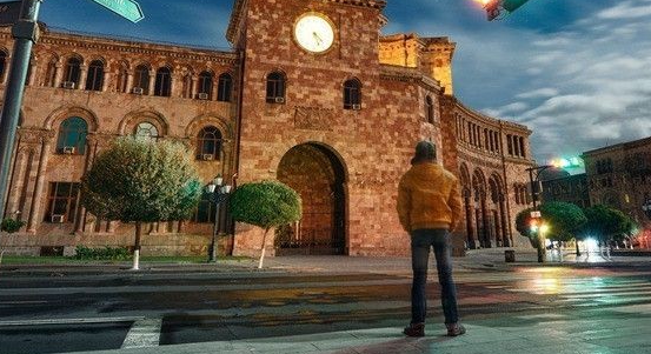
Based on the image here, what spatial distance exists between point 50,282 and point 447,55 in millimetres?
32198

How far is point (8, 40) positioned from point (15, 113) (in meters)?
24.4

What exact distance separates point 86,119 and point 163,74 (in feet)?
15.0

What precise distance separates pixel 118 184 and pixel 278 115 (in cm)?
862

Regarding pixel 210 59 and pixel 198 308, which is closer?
pixel 198 308

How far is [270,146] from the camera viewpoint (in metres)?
22.7

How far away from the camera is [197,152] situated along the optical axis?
2347 centimetres

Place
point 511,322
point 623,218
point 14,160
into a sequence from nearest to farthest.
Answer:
point 511,322 → point 14,160 → point 623,218

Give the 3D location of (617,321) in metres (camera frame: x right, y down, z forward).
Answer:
(3.20, 1.56, 4.89)

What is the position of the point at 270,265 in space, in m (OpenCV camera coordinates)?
(-2.17, 3.40, 17.60)

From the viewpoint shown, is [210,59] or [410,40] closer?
[210,59]

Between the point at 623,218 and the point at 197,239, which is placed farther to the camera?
the point at 623,218

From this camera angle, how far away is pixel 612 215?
95.2 ft

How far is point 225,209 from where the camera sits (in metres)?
23.3

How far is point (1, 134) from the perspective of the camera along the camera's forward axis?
3.41 meters

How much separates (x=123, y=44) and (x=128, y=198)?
10186 millimetres

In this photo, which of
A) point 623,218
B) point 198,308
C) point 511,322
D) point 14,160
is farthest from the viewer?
point 623,218

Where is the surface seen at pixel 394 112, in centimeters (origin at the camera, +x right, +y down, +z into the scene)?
(408, -386, 2498)

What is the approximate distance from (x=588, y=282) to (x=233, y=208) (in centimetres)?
1376

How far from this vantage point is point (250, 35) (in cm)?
2295

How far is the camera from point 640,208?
164 ft

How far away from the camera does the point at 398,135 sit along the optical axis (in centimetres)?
2475

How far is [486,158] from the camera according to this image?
3780 centimetres
